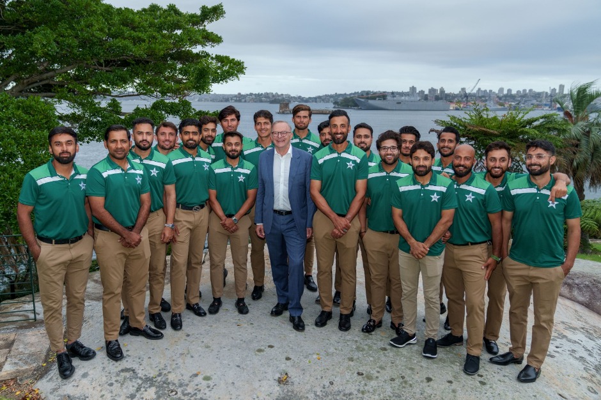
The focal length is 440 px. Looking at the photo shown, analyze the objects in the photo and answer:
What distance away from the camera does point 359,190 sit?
5.50 meters

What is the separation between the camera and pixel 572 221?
4.54m

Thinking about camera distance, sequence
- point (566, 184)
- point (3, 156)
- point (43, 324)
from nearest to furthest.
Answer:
1. point (566, 184)
2. point (43, 324)
3. point (3, 156)

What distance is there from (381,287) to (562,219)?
86.9 inches

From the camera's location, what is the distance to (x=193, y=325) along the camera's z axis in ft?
18.6

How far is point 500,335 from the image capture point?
583 cm

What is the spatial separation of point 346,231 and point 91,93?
8.86 meters

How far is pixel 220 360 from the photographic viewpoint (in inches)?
191

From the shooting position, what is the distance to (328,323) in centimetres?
588

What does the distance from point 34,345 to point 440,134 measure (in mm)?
5617

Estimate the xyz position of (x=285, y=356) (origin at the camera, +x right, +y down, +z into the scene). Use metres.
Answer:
(-0.17, 1.78, 4.96)

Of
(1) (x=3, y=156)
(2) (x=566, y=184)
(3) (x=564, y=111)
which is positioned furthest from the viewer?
(3) (x=564, y=111)

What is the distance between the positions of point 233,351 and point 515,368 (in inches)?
125

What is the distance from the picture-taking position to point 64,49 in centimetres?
984

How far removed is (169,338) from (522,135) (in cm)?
1219

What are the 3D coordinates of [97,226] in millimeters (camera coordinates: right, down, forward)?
(-2252, 294, 4859)

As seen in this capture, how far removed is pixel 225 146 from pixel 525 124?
11.0m

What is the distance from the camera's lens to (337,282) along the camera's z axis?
22.4ft

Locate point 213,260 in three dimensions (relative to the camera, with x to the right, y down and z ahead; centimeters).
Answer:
(-123, 85, 620)

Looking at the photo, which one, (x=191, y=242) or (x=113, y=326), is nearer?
(x=113, y=326)

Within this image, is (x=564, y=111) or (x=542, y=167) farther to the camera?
(x=564, y=111)

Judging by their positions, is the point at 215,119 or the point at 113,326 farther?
the point at 215,119

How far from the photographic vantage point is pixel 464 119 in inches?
546
